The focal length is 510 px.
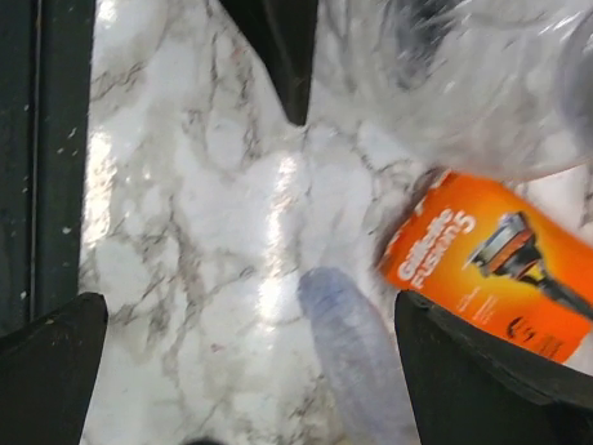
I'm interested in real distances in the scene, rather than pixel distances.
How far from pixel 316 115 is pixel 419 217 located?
10.2 centimetres

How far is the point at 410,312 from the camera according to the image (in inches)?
5.19

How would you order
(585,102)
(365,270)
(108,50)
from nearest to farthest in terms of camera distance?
(585,102)
(108,50)
(365,270)

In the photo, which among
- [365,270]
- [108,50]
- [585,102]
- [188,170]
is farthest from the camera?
[365,270]

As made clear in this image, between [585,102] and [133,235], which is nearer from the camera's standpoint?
[585,102]

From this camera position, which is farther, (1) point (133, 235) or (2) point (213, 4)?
(1) point (133, 235)

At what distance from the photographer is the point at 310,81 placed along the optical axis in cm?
19.2

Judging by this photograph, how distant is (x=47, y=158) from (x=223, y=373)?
0.697 ft

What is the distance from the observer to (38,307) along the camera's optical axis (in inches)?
14.82

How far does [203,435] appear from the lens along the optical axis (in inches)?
16.57

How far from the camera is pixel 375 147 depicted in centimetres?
36.5

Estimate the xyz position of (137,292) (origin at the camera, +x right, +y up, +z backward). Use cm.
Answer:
(-12.0, -5.3, -37.5)

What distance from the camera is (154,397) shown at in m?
0.404

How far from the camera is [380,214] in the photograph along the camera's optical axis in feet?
1.251

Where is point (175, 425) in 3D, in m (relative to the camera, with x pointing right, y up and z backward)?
(-0.101, -0.170, -0.415)

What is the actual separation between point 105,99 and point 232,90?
85 millimetres

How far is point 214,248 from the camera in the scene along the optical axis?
1.220 feet

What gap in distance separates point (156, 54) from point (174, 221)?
0.114 m

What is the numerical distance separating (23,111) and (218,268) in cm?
17.2

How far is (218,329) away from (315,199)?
0.417 feet

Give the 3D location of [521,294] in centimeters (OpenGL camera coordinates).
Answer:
(17.1, -5.5, -39.3)

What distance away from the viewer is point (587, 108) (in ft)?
0.286
